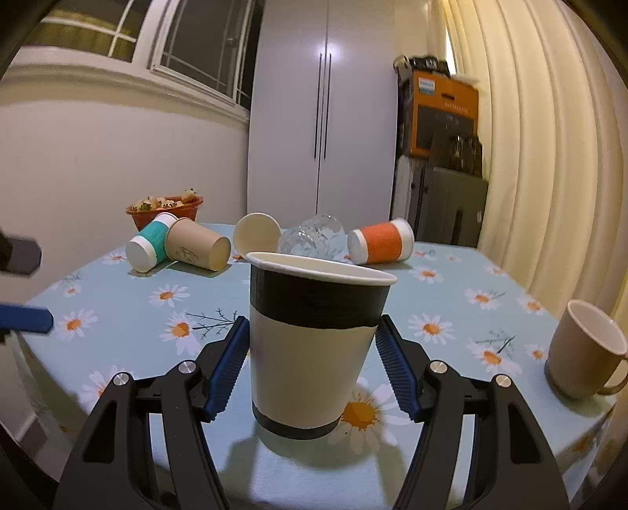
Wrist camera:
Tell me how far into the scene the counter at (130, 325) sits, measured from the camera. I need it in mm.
192 millimeters
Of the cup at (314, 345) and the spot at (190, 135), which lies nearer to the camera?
the cup at (314, 345)
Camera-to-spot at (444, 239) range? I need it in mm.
1076 millimeters
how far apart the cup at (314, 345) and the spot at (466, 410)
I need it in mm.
66 millimeters
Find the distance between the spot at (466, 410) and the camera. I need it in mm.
61 millimeters
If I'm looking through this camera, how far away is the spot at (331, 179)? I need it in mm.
1547 millimeters
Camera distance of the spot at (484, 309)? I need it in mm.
256 millimeters
